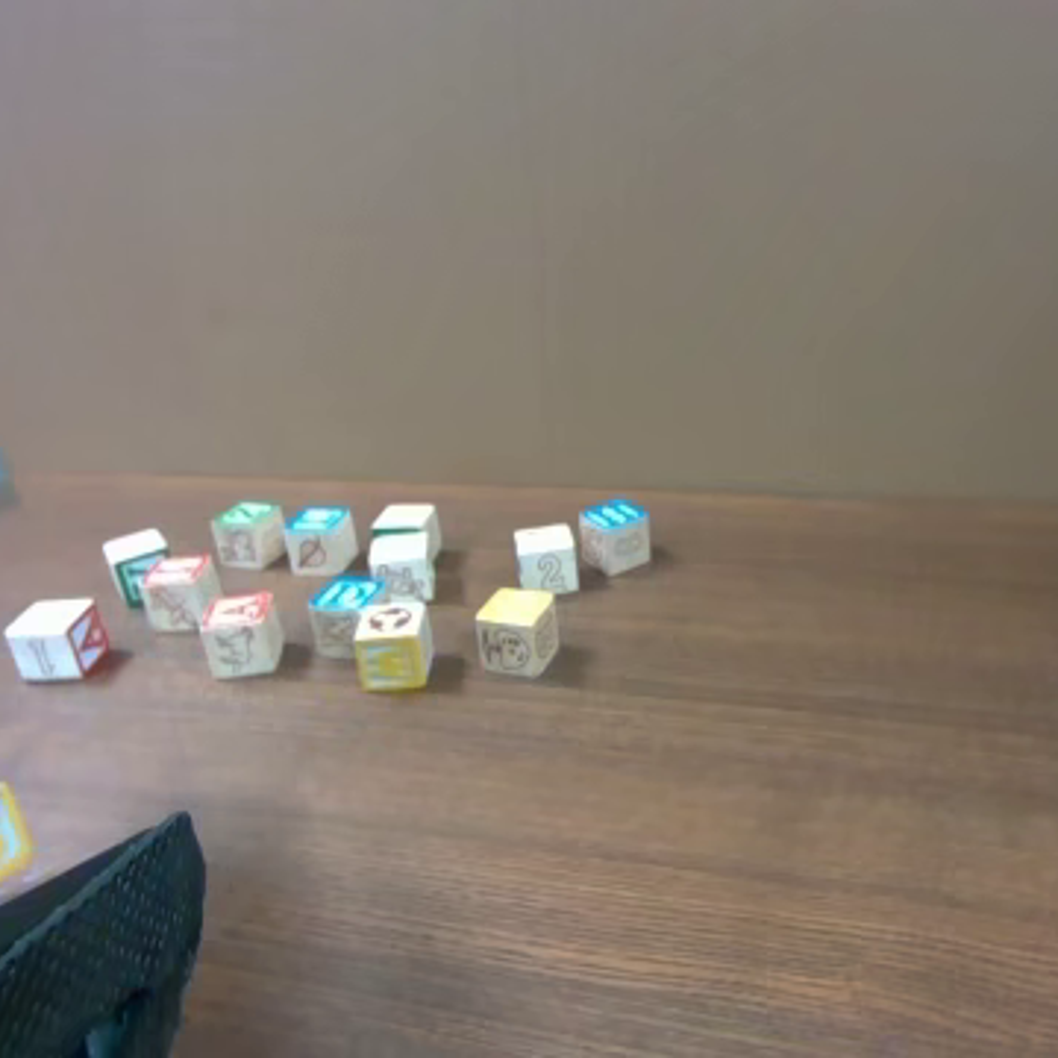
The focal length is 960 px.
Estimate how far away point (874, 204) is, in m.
0.549
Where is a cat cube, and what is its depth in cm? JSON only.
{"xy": [518, 636], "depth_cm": 44.8}
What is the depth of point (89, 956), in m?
0.076
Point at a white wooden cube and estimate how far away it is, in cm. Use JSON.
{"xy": [57, 633], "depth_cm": 46.1}
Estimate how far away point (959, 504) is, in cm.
60.6
